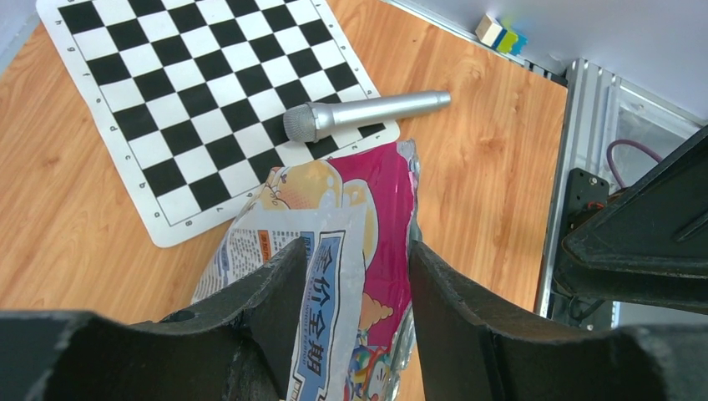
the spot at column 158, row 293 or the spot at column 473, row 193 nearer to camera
the spot at column 158, row 293
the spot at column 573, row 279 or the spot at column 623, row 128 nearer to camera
the spot at column 573, row 279
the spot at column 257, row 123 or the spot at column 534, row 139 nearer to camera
the spot at column 257, row 123
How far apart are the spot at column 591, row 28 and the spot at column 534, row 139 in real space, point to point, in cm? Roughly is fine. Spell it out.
twenty centimetres
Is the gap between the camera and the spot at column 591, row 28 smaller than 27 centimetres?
no
